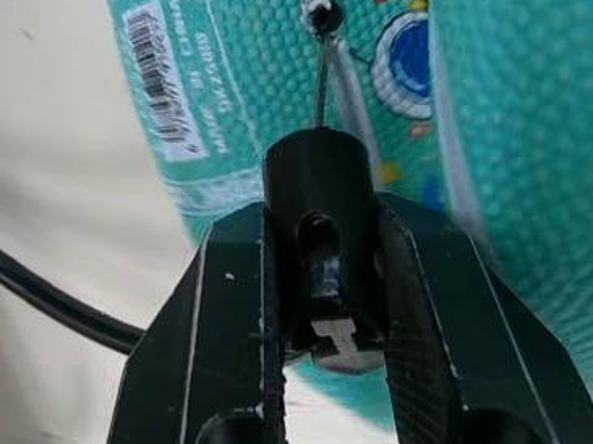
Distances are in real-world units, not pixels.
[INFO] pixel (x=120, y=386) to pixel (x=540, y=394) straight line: 4.1 cm
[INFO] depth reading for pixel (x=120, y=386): 6.5 cm
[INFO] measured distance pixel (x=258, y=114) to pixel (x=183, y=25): 2.0 cm
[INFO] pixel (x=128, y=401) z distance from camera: 6.3 cm
